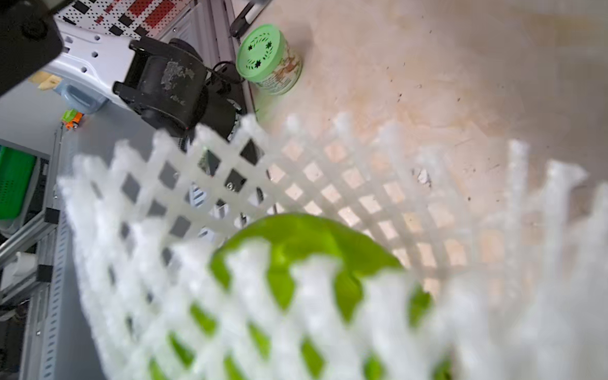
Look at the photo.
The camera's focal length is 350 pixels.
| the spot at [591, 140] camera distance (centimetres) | 26 |
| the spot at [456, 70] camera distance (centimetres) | 33 |
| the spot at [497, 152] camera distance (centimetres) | 29 |
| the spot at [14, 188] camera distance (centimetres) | 99 |
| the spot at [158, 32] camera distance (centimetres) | 65 |
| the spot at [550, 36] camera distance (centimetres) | 29 |
